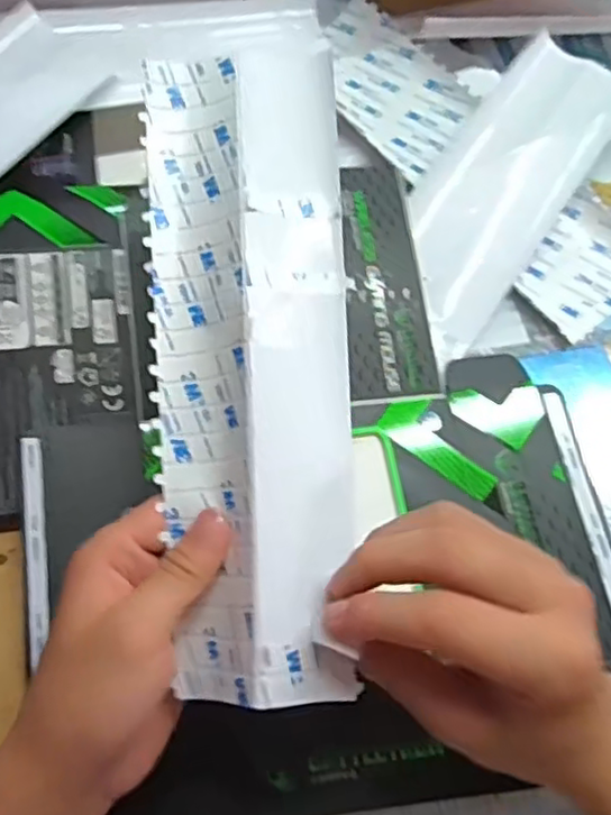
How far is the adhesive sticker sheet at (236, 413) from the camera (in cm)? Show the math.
Edge pixels: (236, 51), (270, 709)
True size ~ 28.5 cm
Apparent size = sqrt((270 - 236)**2 + (709 - 51)**2) = 659 px
Focal length ~ 740 px
Depth = focal length * true size / apparent size = 740 * 28.5 / 659 = 32.0 cm
